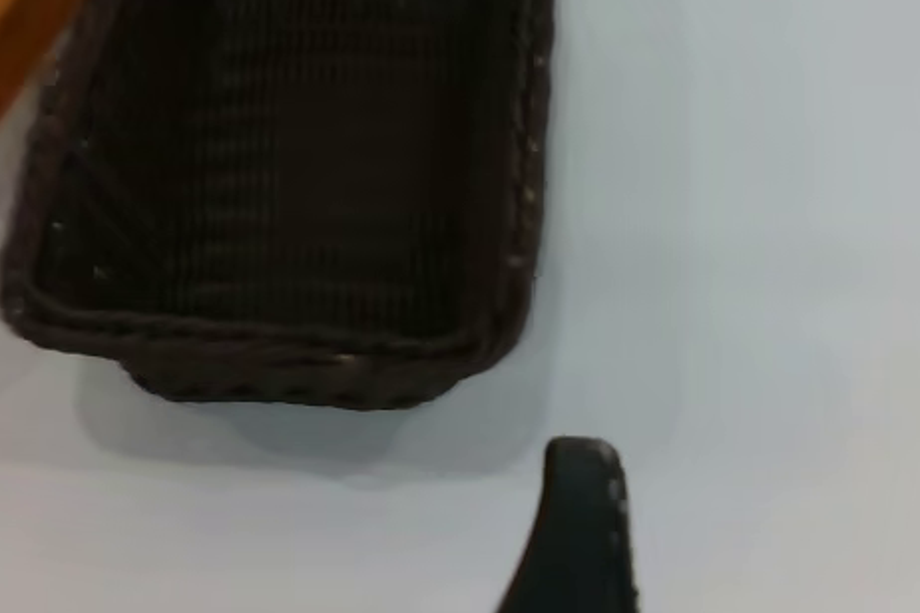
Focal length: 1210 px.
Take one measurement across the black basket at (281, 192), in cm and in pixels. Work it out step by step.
Actual size ≈ 19.3 cm
Edge pixels: (57, 78), (544, 134)
Size in pixels = √((544 − 57)² + (134 − 78)²) = 490 px
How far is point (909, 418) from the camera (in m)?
0.505
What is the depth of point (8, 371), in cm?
52.2
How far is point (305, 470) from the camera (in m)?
0.497
